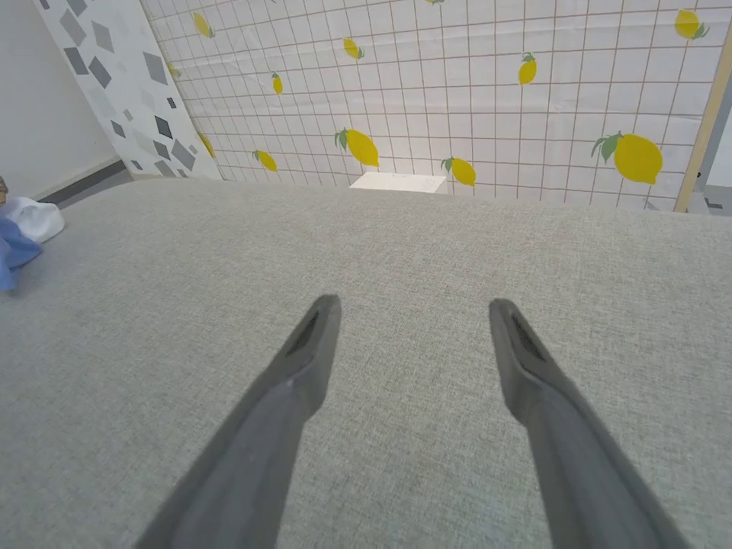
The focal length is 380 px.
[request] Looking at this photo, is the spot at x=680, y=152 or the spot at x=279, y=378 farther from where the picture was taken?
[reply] The spot at x=680, y=152
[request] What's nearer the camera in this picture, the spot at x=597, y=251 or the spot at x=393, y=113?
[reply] The spot at x=597, y=251
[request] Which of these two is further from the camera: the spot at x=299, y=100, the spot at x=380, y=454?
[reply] The spot at x=299, y=100
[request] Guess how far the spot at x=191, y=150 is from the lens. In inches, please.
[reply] 50.6 in
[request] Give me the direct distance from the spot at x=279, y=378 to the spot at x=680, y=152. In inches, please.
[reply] 31.2 in
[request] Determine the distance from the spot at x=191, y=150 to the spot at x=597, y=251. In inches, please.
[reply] 52.8 in
